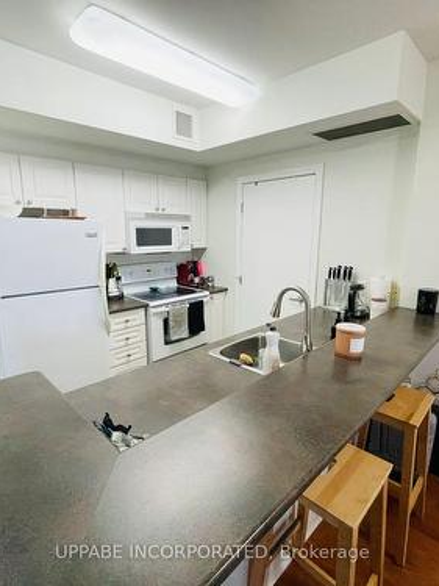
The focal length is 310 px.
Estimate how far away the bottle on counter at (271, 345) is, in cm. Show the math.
Edges: (270, 324), (271, 371)
True size ~ 21.1 cm
Size in pixels = sqrt((271 - 270)**2 + (371 - 324)**2) = 47 px
Depth = focal length * true size / size in pixels = 310 * 21.1 / 47 = 139.2 cm
